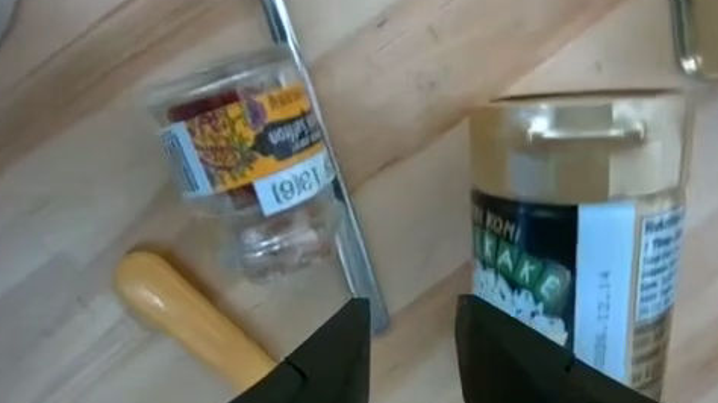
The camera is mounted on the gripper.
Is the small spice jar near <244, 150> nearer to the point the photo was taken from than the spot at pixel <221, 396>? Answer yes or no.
yes

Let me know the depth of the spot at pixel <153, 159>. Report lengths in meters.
0.153 meters

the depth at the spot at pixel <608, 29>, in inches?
6.4 inches

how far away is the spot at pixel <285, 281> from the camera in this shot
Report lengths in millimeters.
168 millimeters

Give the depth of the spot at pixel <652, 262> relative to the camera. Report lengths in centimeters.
12.0 centimeters

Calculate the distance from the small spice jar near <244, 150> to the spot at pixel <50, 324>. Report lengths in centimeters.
10.3 centimeters

